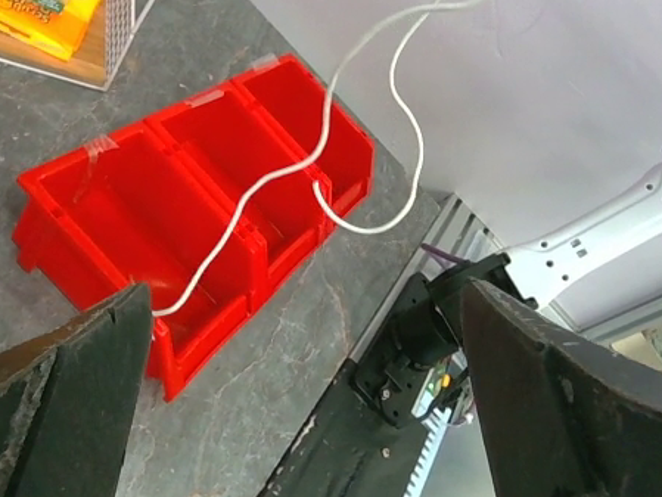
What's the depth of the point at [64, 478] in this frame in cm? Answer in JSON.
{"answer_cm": 9.6}
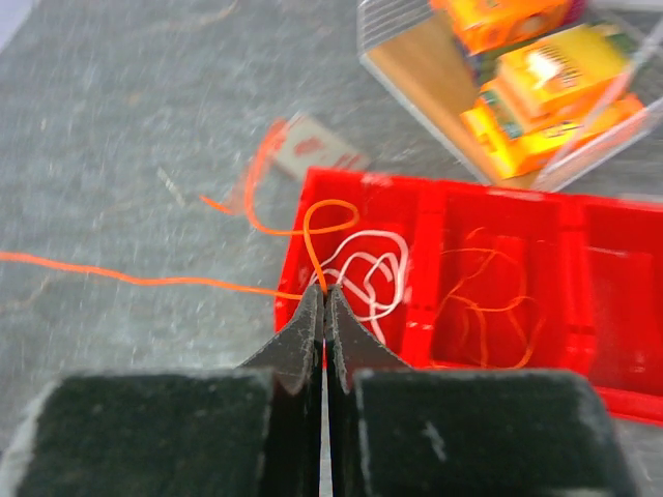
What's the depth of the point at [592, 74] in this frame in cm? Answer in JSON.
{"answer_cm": 37.5}
